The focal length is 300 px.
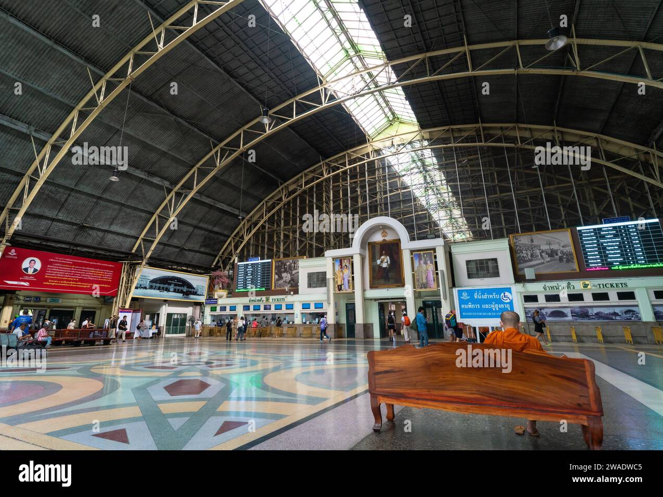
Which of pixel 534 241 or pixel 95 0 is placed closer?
pixel 95 0

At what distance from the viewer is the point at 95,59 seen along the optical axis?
15.7 m

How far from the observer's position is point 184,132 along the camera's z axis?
21868mm

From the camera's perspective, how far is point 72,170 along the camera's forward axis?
64.6ft

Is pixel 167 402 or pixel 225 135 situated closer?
pixel 167 402

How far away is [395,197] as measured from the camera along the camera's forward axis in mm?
29853

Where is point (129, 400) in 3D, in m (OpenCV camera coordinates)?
(-2.89, 2.17, 4.28)

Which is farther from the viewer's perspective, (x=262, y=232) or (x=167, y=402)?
(x=262, y=232)

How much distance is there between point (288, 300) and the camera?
1008 inches

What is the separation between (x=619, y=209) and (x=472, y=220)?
10792mm

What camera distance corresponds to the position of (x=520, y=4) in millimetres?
13510

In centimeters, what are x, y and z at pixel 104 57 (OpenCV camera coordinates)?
(-1197, -1008, 1582)

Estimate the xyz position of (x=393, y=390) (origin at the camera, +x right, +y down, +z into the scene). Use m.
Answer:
(0.59, 1.37, 2.90)

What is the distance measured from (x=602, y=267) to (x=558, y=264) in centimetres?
195

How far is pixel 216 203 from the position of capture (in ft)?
93.1

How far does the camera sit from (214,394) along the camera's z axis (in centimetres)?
462

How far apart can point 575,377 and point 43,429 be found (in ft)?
15.8

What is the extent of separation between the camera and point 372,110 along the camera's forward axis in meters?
26.8

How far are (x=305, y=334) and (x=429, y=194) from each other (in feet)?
58.6

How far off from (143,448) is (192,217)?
92.8 ft

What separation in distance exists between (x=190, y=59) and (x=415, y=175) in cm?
1991
